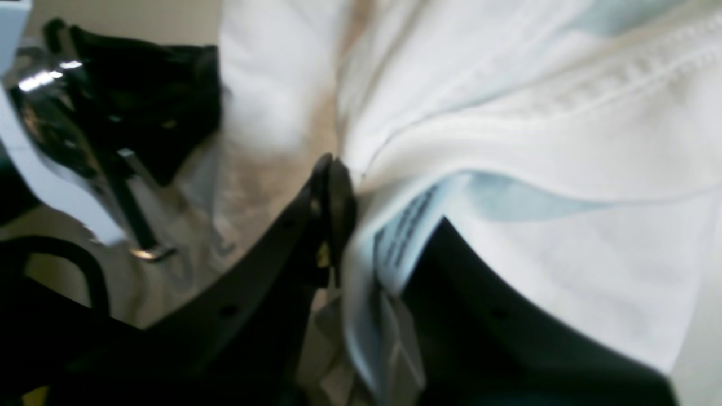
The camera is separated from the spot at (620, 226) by 13.0 centimetres.
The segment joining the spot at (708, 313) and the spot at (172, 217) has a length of 30.3 centimetres.
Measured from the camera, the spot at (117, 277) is 25.7 centimetres away.
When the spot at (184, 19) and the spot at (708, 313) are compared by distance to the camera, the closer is the spot at (708, 313).
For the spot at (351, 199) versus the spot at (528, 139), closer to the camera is the spot at (351, 199).
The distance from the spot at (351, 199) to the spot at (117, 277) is 26.5 centimetres.
